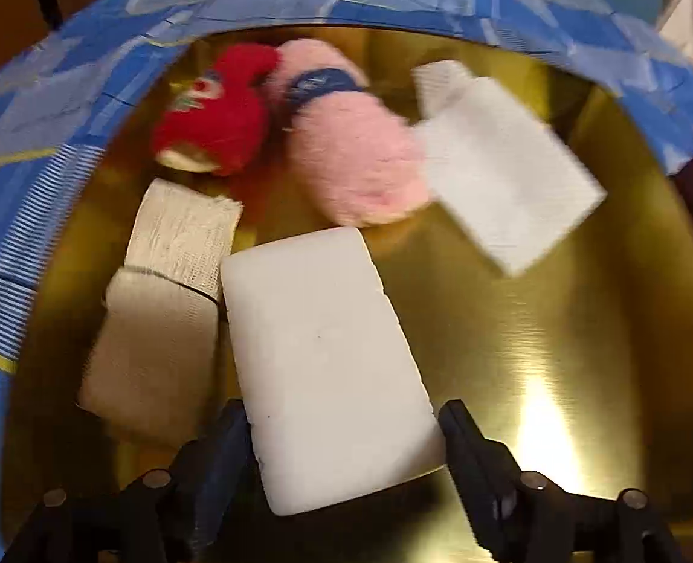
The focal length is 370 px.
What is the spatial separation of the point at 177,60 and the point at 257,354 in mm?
176

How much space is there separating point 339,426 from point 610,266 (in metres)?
0.165

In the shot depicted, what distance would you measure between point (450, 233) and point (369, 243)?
0.127 feet

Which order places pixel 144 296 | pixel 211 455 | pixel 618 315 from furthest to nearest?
pixel 618 315 → pixel 144 296 → pixel 211 455

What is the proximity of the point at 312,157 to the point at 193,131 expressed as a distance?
5.8 centimetres

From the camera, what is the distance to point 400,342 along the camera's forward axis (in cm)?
12.1

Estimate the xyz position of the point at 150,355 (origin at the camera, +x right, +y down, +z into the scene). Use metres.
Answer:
(-0.071, 0.026, 0.119)

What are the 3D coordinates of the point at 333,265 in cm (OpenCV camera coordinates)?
(-0.5, -0.6, 13.7)

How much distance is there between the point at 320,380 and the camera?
11.3 cm

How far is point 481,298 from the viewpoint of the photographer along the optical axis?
0.495ft

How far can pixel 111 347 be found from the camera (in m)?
0.114

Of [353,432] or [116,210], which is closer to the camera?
[353,432]

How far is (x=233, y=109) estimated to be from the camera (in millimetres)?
157

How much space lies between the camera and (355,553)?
102mm

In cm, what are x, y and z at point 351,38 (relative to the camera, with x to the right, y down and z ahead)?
(0.3, -14.7, 19.1)

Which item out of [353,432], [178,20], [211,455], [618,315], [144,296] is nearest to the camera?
[211,455]

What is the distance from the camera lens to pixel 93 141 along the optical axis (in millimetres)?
198

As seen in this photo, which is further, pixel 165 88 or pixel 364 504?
pixel 165 88

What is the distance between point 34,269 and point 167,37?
0.260 metres

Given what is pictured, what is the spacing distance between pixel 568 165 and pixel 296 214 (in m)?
0.150

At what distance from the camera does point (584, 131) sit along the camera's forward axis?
0.672 ft

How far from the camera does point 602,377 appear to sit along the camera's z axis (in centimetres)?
13.6

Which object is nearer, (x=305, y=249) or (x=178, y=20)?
(x=305, y=249)
